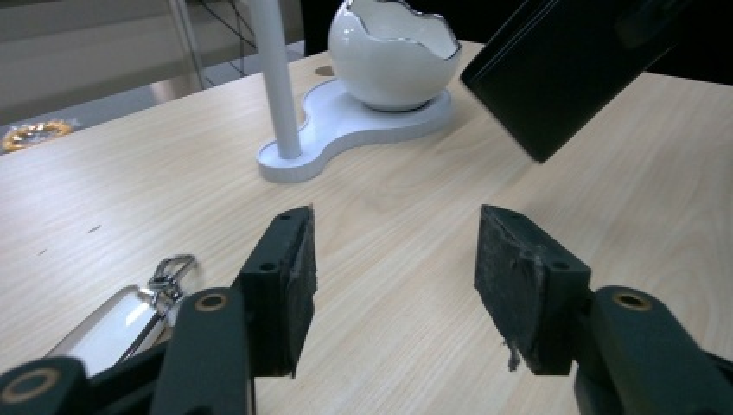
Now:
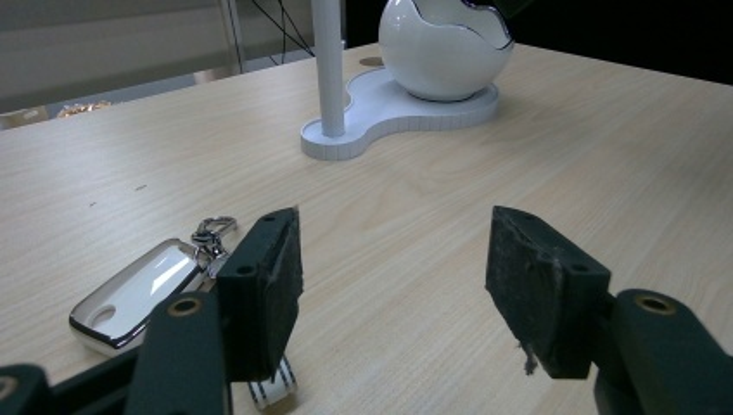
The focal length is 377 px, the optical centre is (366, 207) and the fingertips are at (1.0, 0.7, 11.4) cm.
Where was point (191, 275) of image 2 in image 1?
[150, 324]
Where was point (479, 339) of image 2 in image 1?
[438, 361]
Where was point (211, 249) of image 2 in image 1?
[170, 293]
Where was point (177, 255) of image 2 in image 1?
[134, 303]
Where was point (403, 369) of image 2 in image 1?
[367, 398]
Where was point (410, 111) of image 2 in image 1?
[365, 125]
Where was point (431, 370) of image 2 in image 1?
[394, 397]
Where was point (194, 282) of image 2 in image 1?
[155, 331]
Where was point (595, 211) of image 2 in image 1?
[545, 215]
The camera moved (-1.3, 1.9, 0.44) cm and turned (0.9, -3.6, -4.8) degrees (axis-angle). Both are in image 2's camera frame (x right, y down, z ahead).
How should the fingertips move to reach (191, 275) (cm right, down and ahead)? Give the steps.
Match in image 1: (150, 324)
Lens distortion: small
Corrected for the turn = (150, 324) rotated by (-0.9, 3.6, 4.8) degrees = (171, 309)
Parallax in y = 309 - 275 = 34 px
Pixels from centre = 309 - 207 = 102 px
Depth = (focal length * move down - pixels from centre * move ahead) / parallax = (377 * 1.9 - 102 * 0.44) / 34 = (716.3 - 44.88) / 34 = 671.42 / 34 = 19.7 cm
Right of the camera = (x - centre x) * depth / focal length = (191 - 366) * 19.7 / 377 = -9.1 cm
Down from the camera = (y - centre y) * depth / focal length = (275 - 207) * 19.7 / 377 = 3.6 cm
From the fingertips = (right, down, depth) - fingertips = (-9.1, 3.6, 19.7) - (1.0, 0.7, 11.4) = (-10.1, 2.9, 8.3) cm
Would closing now pinch that exact spot? no
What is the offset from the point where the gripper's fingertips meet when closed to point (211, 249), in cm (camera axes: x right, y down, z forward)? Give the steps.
Match in image 1: (170, 293)
Lens distortion: small
Corrected for the turn = (170, 293) rotated by (-0.9, 3.6, 4.8) degrees = (192, 281)
Parallax in y = 281 - 249 = 32 px
Pixels from centre = 281 - 207 = 74 px
Depth = (focal length * move down - pixels from centre * move ahead) / parallax = (377 * 1.9 - 74 * 0.44) / 32 = (716.3 - 32.56) / 32 = 683.74 / 32 = 21.4 cm
Right of the camera = (x - centre x) * depth / focal length = (211 - 366) * 21.4 / 377 = -8.8 cm
Down from the camera = (y - centre y) * depth / focal length = (249 - 207) * 21.4 / 377 = 2.4 cm
From the fingertips = (right, down, depth) - fingertips = (-8.8, 2.4, 21.4) - (1.0, 0.7, 11.4) = (-9.8, 1.7, 10.0) cm
Would closing now pinch that exact spot? no
